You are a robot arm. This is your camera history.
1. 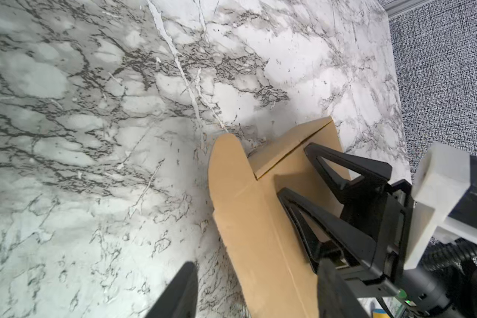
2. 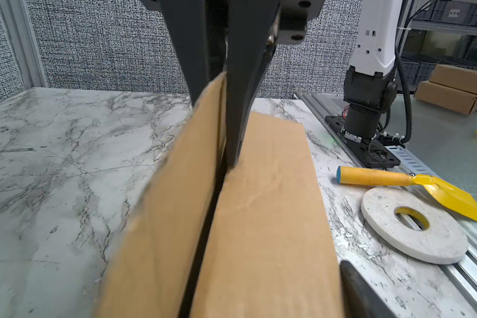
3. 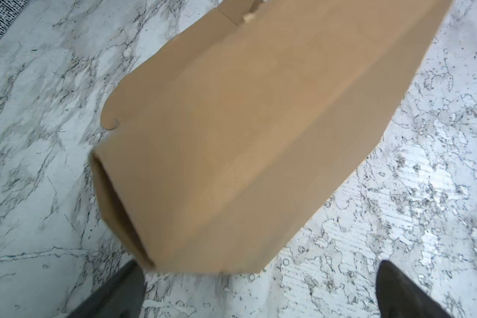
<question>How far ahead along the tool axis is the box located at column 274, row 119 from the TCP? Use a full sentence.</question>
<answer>The fingertips would draw level with the box located at column 274, row 119 after a forward move of 8 millimetres.</answer>
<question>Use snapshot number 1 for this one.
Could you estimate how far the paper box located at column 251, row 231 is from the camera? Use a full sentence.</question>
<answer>The z-distance from the camera to the paper box located at column 251, row 231 is 191 millimetres.</answer>
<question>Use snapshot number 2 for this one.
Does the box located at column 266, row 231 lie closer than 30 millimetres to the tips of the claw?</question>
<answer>Yes</answer>
